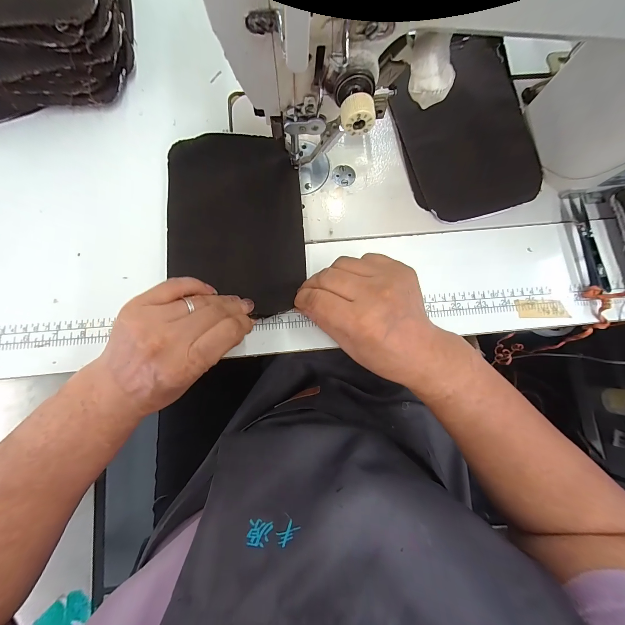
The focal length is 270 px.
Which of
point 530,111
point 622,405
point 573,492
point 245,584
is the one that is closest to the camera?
point 245,584

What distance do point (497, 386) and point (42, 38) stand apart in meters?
0.492

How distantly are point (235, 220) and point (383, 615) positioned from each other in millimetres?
309

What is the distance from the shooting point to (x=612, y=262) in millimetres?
278

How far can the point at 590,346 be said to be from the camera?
2.574 ft

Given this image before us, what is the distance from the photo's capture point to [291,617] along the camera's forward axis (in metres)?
0.154

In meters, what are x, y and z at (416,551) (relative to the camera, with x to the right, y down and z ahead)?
(0.067, 0.154, 0.175)

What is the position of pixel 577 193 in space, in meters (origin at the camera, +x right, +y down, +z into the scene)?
(0.278, -0.124, 0.285)

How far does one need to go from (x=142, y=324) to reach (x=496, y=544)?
28.5cm

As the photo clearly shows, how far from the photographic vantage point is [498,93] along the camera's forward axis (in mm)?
292

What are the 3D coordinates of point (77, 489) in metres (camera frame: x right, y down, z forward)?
(-0.176, 0.133, 0.204)

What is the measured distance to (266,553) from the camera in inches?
7.21

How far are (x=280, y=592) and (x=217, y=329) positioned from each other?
0.533 ft

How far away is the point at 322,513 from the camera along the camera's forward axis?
196mm

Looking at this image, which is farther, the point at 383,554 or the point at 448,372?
the point at 448,372

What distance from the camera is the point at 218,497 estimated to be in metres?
0.213

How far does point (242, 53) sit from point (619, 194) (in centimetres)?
37.6

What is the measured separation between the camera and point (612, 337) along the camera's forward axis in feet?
2.338

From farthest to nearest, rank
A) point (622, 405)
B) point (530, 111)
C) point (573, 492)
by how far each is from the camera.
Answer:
1. point (622, 405)
2. point (530, 111)
3. point (573, 492)

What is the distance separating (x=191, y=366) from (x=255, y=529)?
128 millimetres

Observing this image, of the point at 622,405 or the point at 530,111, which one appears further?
the point at 622,405

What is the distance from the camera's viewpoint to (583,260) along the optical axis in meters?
0.274

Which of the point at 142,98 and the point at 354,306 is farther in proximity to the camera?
the point at 142,98
